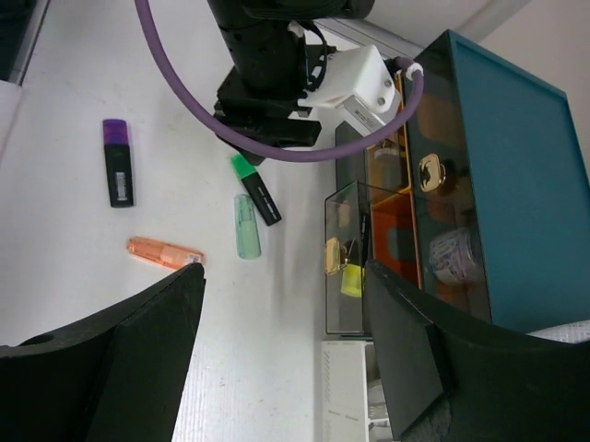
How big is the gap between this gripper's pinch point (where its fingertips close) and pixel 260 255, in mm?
328

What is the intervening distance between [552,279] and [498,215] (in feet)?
0.295

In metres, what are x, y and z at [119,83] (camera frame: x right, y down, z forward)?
(-0.220, -0.174, 0.448)

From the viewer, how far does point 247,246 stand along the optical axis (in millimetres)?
455

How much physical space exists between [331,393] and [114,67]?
1.585 ft

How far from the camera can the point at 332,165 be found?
0.571 metres

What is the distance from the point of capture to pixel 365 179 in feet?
1.609

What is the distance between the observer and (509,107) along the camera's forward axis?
1.371ft

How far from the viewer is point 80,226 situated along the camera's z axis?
0.385 m

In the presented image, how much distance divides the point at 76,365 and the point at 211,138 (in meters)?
0.451

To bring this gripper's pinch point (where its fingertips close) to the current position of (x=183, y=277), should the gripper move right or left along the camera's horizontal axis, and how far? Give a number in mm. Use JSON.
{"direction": "left", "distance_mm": 34}

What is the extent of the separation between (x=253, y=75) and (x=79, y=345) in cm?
26.0

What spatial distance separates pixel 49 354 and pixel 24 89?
45.6 cm

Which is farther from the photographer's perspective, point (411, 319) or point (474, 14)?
point (474, 14)

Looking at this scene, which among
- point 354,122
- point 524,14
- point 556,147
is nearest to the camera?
point 354,122

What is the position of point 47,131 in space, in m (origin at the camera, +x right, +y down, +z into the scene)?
(-0.274, -0.102, 0.395)

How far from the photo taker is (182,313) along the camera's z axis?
121mm

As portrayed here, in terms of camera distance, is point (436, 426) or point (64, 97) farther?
point (64, 97)

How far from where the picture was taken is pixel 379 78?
27.0cm

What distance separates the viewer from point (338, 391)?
1.397ft

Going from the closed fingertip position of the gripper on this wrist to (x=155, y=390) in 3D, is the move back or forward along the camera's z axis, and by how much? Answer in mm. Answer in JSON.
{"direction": "back", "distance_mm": 51}

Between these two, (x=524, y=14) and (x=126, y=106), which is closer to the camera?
(x=126, y=106)

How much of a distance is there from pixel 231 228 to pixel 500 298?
30.6 centimetres

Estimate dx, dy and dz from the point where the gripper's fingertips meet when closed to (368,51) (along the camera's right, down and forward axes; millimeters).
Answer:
(58, -148, 120)

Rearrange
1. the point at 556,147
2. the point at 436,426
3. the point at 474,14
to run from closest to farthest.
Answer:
the point at 436,426 → the point at 556,147 → the point at 474,14

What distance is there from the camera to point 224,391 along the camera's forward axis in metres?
0.407

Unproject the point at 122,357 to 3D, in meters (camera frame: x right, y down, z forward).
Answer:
(-0.039, 0.030, 0.080)
